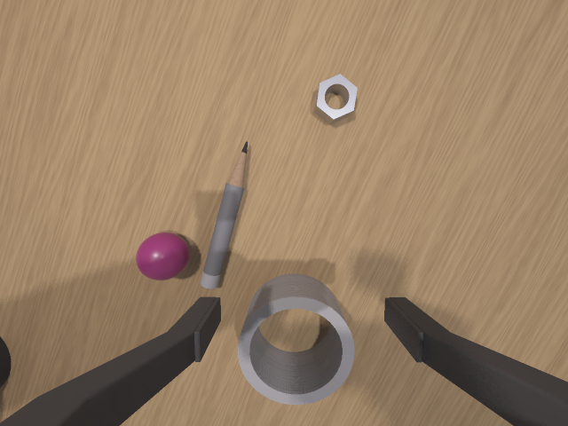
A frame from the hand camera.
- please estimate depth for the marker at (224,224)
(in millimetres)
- 199 millimetres
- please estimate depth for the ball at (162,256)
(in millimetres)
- 180 millimetres
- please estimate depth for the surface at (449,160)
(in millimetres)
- 207 millimetres
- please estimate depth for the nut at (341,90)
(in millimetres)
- 193 millimetres
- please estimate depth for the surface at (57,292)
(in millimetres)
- 227 millimetres
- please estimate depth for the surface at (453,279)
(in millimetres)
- 220 millimetres
